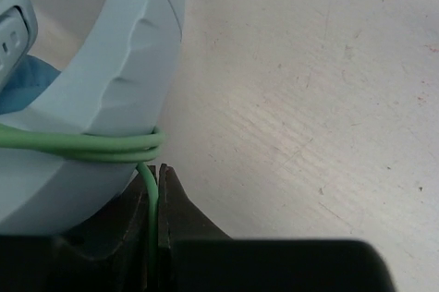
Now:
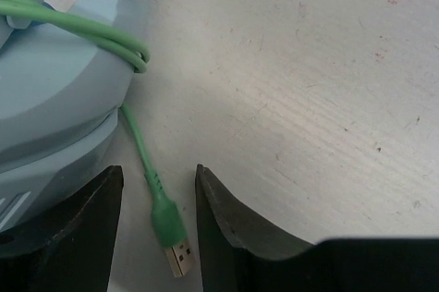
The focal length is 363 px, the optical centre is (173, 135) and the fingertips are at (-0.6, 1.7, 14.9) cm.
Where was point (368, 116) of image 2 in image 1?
[410, 156]
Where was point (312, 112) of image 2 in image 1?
[356, 149]
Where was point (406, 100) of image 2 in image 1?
out of view
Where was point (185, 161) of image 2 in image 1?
[228, 189]
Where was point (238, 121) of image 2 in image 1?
[284, 154]
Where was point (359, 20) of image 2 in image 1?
[403, 65]
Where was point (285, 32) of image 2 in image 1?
[331, 72]
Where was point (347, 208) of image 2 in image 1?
[388, 245]
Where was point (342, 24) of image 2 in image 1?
[386, 67]
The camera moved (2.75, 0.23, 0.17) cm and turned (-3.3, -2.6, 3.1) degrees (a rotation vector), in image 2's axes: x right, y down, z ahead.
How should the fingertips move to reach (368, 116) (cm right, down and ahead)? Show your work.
In image 1: (410, 156)
Lens distortion: small
Without the rotation = (410, 156) rotated by (3.3, 2.6, -3.1) degrees = (434, 122)
Shift in x = 434 - 368 = 66 px
Pixels from centre = 434 - 173 = 261 px
Depth = (focal length * move right - pixels from centre * move ahead) / shift = (363 * 2.75 - 261 * 0.17) / 66 = (998.25 - 44.37) / 66 = 953.88 / 66 = 14.5 cm
Right of the camera = (x - centre x) * depth / focal length = (368 - 173) * 14.5 / 363 = 7.8 cm
Down from the camera = (y - centre y) * depth / focal length = (116 - 135) * 14.5 / 363 = -0.8 cm
Offset = (right, down, depth) - fingertips = (7.8, -0.8, 14.5) - (-0.6, 1.7, 14.9) = (8.4, -2.5, -0.4) cm
Between the fingers? no
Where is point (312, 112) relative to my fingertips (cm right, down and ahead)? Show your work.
In image 1: (356, 149)
Lens distortion: small
Without the rotation = (356, 149) rotated by (3.3, 2.6, -3.1) degrees = (377, 118)
Shift in x = 377 - 312 = 65 px
Pixels from centre = 377 - 173 = 204 px
Depth = (focal length * move right - pixels from centre * move ahead) / shift = (363 * 2.75 - 204 * 0.17) / 65 = (998.25 - 34.68) / 65 = 963.57 / 65 = 14.8 cm
Right of the camera = (x - centre x) * depth / focal length = (312 - 173) * 14.8 / 363 = 5.7 cm
Down from the camera = (y - centre y) * depth / focal length = (112 - 135) * 14.8 / 363 = -0.9 cm
Offset = (right, down, depth) - fingertips = (5.7, -0.9, 14.8) - (-0.6, 1.7, 14.9) = (6.3, -2.6, -0.1) cm
Between the fingers? no
